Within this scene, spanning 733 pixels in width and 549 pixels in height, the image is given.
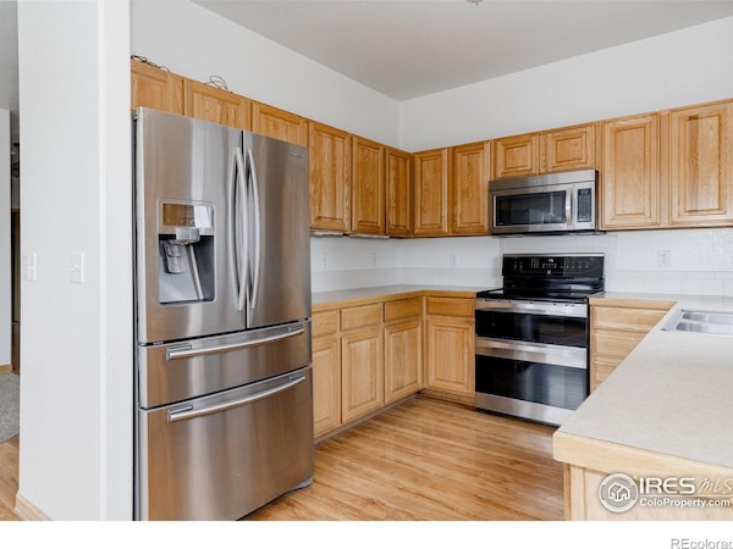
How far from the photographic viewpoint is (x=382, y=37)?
3278 millimetres

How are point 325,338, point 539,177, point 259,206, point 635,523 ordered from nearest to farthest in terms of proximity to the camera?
1. point 635,523
2. point 259,206
3. point 325,338
4. point 539,177

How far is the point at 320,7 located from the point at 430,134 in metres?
1.80

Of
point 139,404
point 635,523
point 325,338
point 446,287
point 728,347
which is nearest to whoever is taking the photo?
point 635,523

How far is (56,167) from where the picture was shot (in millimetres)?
1882

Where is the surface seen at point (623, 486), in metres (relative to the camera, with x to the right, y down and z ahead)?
(0.36, 0.30, 0.68)

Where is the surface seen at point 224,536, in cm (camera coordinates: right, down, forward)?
(-27, 50, 90)

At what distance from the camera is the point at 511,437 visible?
3019 millimetres

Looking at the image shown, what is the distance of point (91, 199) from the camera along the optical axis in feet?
5.57

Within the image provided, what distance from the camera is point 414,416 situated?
3417 millimetres

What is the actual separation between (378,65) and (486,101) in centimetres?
101

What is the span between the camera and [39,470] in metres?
2.04

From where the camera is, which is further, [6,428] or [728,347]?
[6,428]

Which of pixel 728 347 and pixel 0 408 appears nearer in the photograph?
pixel 728 347

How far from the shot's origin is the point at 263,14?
297 cm

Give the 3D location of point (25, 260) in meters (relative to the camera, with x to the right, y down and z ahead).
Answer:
(-1.53, -0.06, 2.10)

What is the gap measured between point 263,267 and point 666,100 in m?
3.04

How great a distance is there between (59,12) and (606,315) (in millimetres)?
3196

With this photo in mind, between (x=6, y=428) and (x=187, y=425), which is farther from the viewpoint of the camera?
(x=6, y=428)

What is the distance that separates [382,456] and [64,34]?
8.28 ft

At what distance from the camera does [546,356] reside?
3189 mm

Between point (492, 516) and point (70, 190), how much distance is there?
223 centimetres

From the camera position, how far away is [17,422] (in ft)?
10.9
